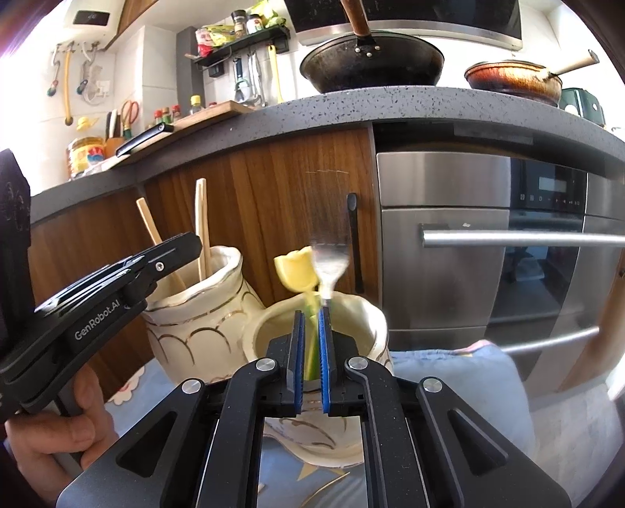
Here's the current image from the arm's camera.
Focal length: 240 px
What is the range offset of point (442,130) behind point (460,383)? (Unit: mm) 137 mm.
Camera-to-point (265,179) range? (Unit: mm) 343 mm.
Could you estimate how much farther point (444,219) is from the camera than point (328,330)? (Unit: mm) 195 mm.
